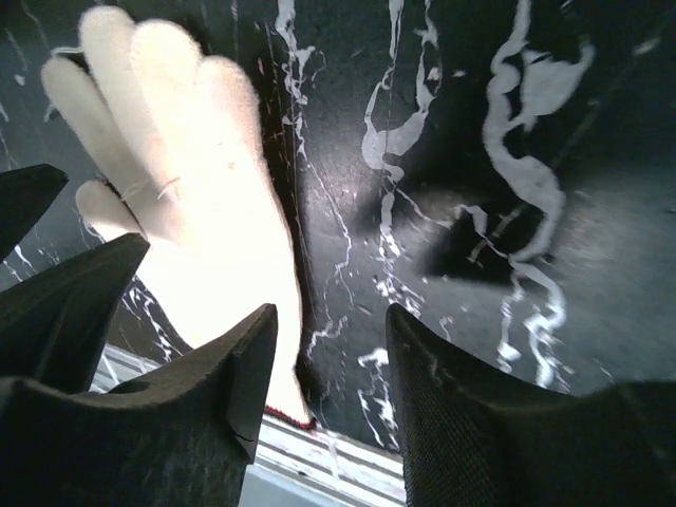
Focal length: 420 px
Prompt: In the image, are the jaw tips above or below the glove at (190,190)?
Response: below

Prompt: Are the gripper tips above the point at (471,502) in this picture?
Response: yes

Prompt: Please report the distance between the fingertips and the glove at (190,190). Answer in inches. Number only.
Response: 3.4

